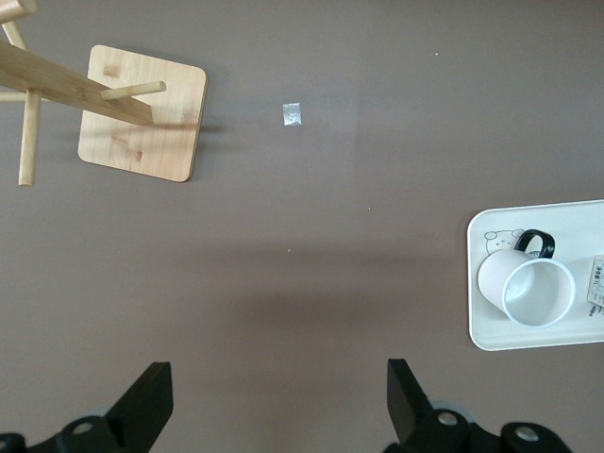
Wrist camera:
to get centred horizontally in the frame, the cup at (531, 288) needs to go left.
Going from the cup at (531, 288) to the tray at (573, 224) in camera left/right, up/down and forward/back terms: 5.5 centimeters right, 9.6 centimeters up and 1.0 centimeters back.
